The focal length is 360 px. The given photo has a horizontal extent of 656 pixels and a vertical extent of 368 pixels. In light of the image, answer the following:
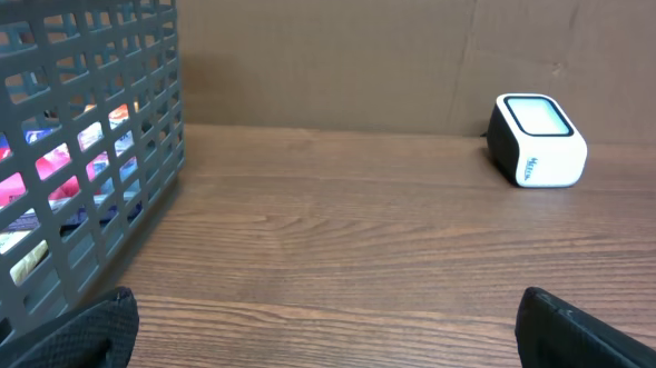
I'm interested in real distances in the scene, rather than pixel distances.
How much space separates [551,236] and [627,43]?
360 millimetres

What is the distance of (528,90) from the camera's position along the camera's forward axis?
57.7cm

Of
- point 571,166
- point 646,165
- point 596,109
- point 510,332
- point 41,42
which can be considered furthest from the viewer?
point 596,109

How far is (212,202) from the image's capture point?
42.5cm

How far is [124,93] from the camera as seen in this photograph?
264 millimetres

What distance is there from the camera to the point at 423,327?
28.8 cm

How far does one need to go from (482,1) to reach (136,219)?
52.9cm

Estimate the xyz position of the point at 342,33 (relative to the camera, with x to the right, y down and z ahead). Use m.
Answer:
(0.022, -0.230, 0.551)

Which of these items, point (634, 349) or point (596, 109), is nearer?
point (634, 349)

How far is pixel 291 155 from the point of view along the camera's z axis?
0.54 meters

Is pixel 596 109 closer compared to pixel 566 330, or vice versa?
pixel 566 330

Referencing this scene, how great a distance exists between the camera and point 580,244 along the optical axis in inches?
15.03

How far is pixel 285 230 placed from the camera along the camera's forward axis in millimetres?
387

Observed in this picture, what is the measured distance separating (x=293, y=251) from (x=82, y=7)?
253mm

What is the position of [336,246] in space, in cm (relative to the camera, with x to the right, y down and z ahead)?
(0.9, 6.3, 36.8)

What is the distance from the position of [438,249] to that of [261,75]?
1.315ft

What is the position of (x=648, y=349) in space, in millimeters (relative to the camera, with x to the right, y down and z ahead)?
(56, 29, 64)

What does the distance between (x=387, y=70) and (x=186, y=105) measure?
0.35 m

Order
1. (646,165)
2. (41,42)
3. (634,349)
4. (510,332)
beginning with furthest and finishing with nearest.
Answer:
(646,165) > (510,332) > (41,42) > (634,349)

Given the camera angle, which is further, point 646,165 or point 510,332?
point 646,165

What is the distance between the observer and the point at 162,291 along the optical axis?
30.9 cm

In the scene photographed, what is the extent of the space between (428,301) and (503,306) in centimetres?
6.4

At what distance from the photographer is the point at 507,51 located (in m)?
0.55
